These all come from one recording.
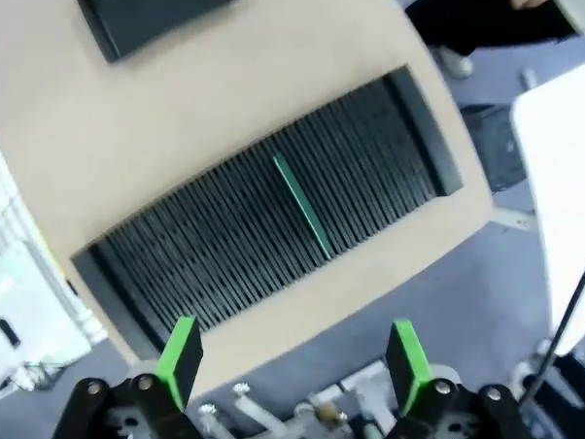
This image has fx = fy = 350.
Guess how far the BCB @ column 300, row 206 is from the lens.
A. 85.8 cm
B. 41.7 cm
B
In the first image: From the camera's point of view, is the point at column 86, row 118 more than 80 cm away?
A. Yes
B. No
B
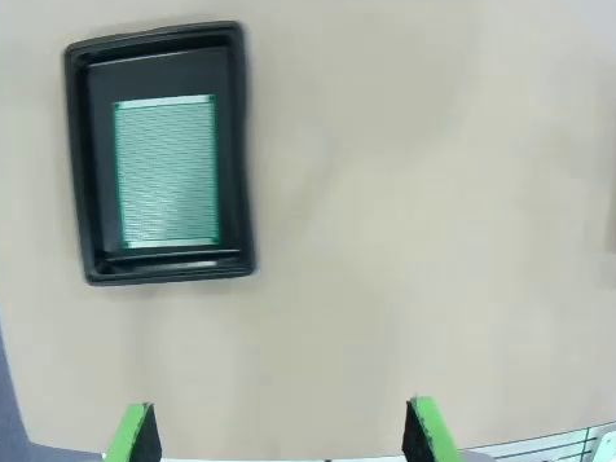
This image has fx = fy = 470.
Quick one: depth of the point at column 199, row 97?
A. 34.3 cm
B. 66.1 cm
A
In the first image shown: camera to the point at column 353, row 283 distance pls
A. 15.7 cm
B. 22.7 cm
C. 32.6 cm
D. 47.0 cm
D
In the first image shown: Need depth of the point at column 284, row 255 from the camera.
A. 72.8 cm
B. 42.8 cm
B
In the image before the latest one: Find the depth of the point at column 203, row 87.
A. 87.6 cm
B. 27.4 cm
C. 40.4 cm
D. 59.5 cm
C
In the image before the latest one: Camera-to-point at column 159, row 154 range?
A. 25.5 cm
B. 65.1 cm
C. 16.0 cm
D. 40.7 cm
D
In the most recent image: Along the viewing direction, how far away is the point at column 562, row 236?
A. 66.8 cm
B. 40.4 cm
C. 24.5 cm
B
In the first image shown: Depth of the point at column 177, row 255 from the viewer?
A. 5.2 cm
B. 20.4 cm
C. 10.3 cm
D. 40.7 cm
D
